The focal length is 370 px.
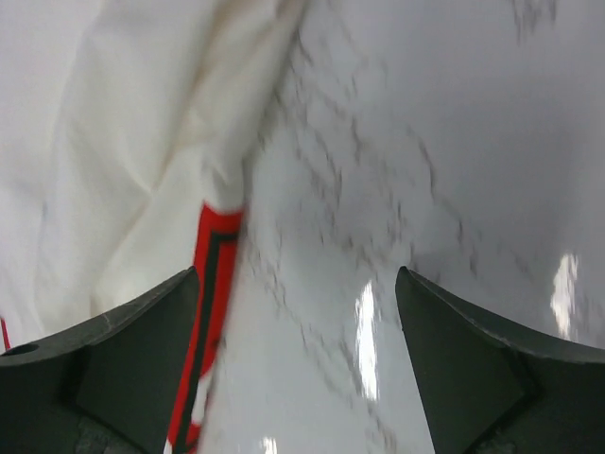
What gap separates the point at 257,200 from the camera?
0.18 meters

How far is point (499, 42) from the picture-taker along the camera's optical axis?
12.5 centimetres

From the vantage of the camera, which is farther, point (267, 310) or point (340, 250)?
point (267, 310)

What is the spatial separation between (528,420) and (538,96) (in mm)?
105

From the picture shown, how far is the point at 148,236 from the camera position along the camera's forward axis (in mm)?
217

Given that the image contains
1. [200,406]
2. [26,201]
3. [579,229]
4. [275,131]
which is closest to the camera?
[579,229]

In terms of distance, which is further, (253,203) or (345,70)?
(253,203)

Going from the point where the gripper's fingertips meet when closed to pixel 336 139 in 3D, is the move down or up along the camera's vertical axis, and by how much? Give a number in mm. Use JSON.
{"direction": "up", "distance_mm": 58}

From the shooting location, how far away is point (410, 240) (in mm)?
150

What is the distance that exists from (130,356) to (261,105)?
0.12 m

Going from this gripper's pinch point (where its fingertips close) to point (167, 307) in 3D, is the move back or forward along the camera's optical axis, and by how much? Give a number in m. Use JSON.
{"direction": "back", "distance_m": 0.033}

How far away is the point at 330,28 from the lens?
0.498ft

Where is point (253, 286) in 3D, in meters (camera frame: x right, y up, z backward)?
(-0.024, -0.030, -0.191)

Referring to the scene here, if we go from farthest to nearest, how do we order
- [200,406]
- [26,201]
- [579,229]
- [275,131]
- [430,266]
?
[26,201], [200,406], [275,131], [430,266], [579,229]

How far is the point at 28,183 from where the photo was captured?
277 mm

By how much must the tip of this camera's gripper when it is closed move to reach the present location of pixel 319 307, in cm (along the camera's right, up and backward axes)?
(1.1, -1.7, -2.5)

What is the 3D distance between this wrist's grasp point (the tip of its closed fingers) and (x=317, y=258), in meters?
0.03

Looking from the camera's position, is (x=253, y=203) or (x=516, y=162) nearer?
(x=516, y=162)

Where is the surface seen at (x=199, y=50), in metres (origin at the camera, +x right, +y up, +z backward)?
(-0.049, 0.085, -0.177)

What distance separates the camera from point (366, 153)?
0.15 metres

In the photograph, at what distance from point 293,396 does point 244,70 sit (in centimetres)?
16.3

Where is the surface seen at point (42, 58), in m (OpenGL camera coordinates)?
(-0.174, 0.114, -0.246)

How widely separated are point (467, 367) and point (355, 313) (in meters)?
0.08

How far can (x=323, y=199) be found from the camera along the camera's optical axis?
0.542 ft

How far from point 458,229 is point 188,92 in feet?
0.47

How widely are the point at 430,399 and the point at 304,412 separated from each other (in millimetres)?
93

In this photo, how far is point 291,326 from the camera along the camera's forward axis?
0.602 feet
